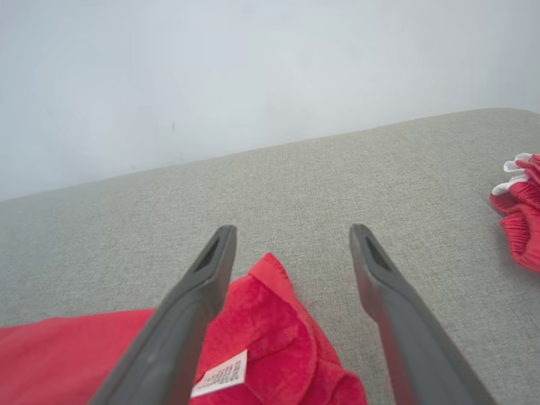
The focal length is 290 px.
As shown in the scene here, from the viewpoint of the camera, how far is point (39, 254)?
289 mm

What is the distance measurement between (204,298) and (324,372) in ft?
0.291

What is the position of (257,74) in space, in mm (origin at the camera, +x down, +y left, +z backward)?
(-213, 19, -482)

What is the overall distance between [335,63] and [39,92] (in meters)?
0.503

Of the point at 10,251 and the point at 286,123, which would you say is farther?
the point at 286,123

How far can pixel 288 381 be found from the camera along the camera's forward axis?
0.137 metres

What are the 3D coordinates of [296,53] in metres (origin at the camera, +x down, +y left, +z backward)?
(-0.240, -0.044, -0.460)

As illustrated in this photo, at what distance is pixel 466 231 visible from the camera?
0.197 m

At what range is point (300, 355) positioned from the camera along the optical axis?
5.64 inches

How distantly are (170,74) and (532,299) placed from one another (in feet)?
1.756

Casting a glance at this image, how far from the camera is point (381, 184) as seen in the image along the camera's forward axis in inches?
10.23

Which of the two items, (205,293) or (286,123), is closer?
(205,293)

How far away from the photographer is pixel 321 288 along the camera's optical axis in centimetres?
18.9

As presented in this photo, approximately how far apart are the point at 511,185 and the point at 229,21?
432mm

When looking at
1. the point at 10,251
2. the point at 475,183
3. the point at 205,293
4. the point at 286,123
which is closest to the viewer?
the point at 205,293

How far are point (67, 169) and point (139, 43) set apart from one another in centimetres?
30.4

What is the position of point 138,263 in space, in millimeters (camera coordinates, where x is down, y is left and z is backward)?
(50, 107, -246)

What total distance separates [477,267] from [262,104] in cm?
42.8

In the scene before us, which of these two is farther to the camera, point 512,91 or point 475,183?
point 512,91

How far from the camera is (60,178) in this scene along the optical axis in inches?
24.32

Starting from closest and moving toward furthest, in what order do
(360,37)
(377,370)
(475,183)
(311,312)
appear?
1. (377,370)
2. (311,312)
3. (475,183)
4. (360,37)

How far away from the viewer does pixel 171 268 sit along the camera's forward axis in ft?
0.761

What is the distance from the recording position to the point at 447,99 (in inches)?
19.32
